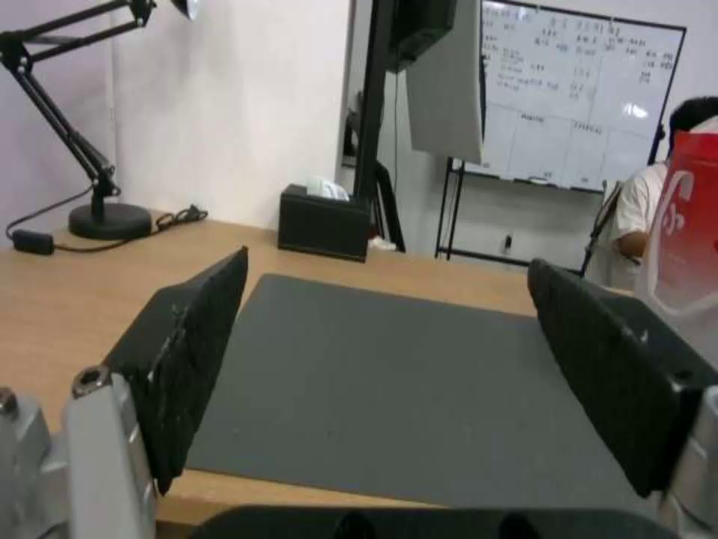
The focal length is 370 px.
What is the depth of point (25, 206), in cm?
86.8
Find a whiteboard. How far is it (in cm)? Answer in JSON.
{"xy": [577, 88], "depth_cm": 281.3}
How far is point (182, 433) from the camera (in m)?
0.089
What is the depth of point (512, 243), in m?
3.275
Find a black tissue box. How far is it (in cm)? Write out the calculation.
Location: (318, 225)
Edges: (280, 215), (368, 229)
Size in pixels = √((368 - 280)² + (229 - 215)²) = 89 px
Real size ≈ 19.0 cm
Depth = focal length × real size / size in pixels = 370 × 19.0 / 89 = 79.0 cm
